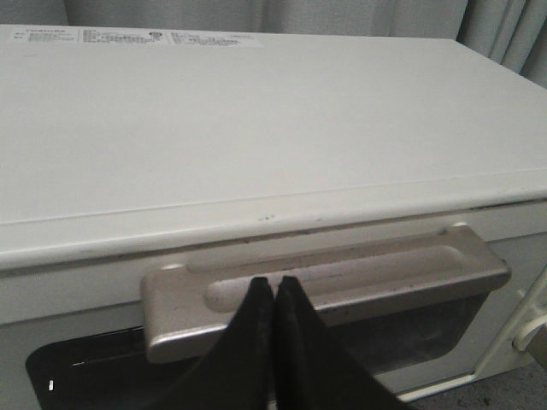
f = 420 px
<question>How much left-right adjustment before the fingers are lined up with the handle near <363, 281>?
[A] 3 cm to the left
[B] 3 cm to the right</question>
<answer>[B]</answer>
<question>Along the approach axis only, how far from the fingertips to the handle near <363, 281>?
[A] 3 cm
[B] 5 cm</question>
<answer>[A]</answer>
